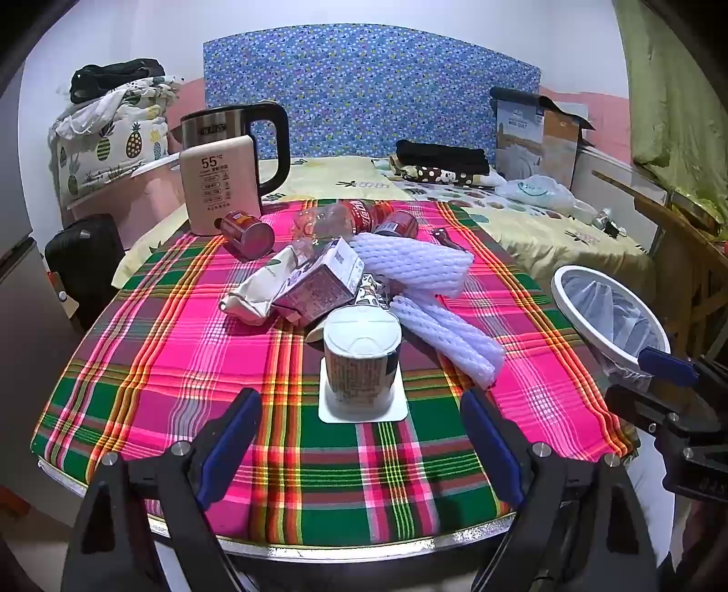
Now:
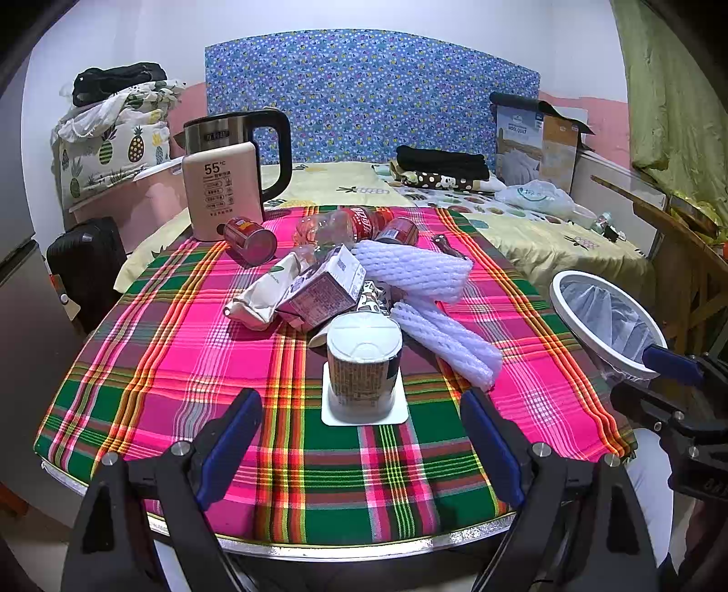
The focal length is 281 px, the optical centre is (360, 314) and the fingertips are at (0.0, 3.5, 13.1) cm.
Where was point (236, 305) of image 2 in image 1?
[232, 299]
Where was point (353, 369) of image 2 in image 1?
[351, 364]
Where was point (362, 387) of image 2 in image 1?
[360, 383]
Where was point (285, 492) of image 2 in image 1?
[281, 492]
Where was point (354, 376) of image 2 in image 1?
[352, 372]
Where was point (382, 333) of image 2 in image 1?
[381, 327]
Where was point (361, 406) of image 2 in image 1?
[359, 403]
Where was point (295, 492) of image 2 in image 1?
[291, 492]
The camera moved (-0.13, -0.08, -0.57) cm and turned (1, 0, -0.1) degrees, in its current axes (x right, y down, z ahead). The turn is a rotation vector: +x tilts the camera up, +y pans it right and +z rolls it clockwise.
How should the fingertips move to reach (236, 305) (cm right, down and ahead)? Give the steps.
Match in image 1: (232, 299)
Lens distortion: small
Without the rotation = (232, 299) rotated by (-1, 0, 0.1) degrees = (232, 304)
Parallax in x = 232 - 236 = -4 px, too small to triangulate
Depth ≈ 22.7 cm
Right of the camera ≈ -10.7 cm
Down from the camera ≈ -0.8 cm
Offset = (right, down, depth) - fingertips = (-10.7, -0.8, 22.7) - (0.0, 3.5, 13.1) = (-10.7, -4.3, 9.6) cm
Would the fingertips close on that exact spot? no
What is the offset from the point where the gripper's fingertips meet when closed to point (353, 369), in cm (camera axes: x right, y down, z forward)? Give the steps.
Match in image 1: (351, 364)
Lens distortion: small
Without the rotation = (351, 364) rotated by (-1, 0, 0.1) degrees = (351, 369)
Parallax in x = 351 - 353 = -2 px, too small to triangulate
Depth ≈ 15.7 cm
Right of the camera = (x - centre x) * depth / focal length = (353 - 360) * 15.7 / 281 = -0.4 cm
Down from the camera = (y - centre y) * depth / focal length = (369 - 314) * 15.7 / 281 = 3.1 cm
Offset = (right, down, depth) - fingertips = (-0.4, 3.1, 15.7) - (0.0, 3.5, 13.1) = (-0.4, -0.4, 2.6) cm
Would the fingertips close on that exact spot? no
